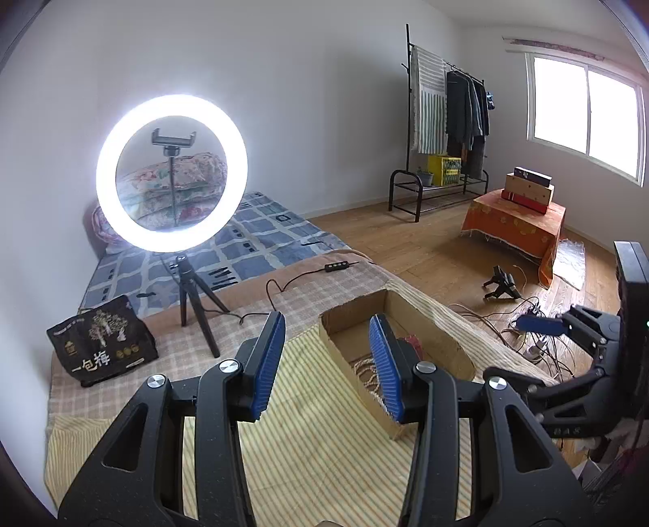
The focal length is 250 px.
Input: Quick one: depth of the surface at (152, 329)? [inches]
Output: About 19 inches.
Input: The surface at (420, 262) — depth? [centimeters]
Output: It's roughly 136 centimeters from the lens.
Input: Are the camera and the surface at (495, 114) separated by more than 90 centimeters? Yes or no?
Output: yes
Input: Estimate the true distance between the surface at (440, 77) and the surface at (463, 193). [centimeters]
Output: Approximately 153 centimeters.
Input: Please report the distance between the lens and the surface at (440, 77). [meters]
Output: Roughly 1.61 meters from the viewpoint.
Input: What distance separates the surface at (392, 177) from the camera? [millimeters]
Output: Around 1985 millimeters.
